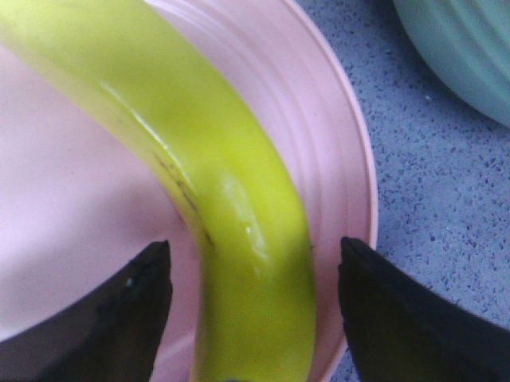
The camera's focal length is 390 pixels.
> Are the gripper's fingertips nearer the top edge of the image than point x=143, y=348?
Yes.
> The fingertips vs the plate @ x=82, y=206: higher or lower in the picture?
In the picture, the fingertips appear lower than the plate @ x=82, y=206.
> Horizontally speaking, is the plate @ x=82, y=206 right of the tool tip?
no
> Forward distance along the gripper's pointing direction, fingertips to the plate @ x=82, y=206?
Around 2.9 cm to go.
